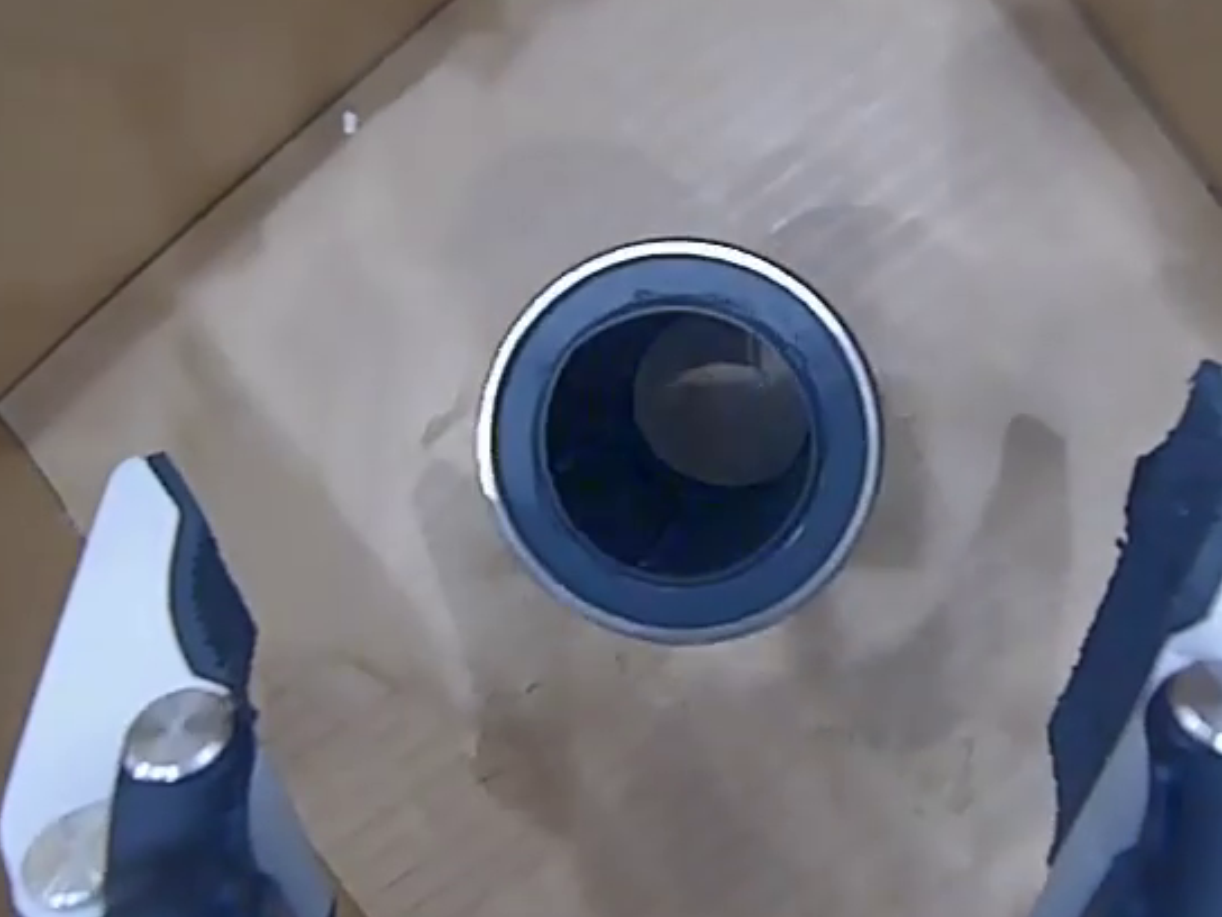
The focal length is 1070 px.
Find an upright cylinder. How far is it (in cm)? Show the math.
Position in the image: (675, 598)
Opposite edges: (508, 332), (853, 548)
Size in the image = sqrt((853 - 508)**2 + (548 - 332)**2) = 407 px
Physical size ~ 5.1 cm
Distance = focal length * physical size / size in the image = 1070 * 5.1 / 407 = 13.4 cm
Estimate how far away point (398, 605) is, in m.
0.213
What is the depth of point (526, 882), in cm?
21.4
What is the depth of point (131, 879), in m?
0.075
